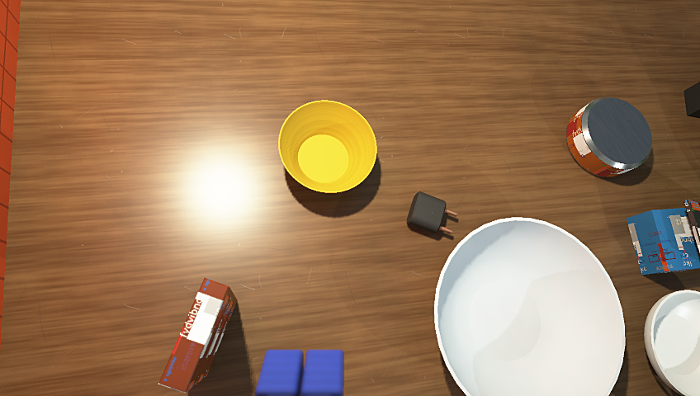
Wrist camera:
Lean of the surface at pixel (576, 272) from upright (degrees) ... 34
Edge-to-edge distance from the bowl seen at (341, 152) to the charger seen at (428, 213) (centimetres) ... 5.7
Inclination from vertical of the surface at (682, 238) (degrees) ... 90
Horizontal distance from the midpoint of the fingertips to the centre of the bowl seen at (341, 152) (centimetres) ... 17.9
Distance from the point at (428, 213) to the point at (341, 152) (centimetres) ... 10.5
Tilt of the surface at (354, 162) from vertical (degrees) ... 31
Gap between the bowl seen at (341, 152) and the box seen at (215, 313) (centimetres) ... 11.1
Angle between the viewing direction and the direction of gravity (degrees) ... 19
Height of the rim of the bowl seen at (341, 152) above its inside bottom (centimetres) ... 3.4
